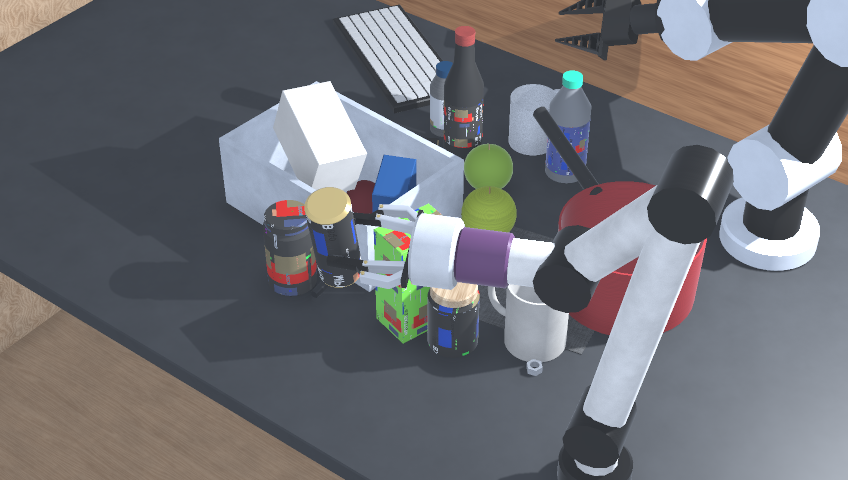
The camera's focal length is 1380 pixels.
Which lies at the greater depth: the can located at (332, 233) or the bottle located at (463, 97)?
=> The bottle
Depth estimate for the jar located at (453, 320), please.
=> 1.79 meters
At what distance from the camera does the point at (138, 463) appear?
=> 2.50 meters
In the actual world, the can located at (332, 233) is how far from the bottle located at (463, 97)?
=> 0.58 meters
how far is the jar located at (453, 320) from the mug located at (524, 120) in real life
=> 0.47 meters
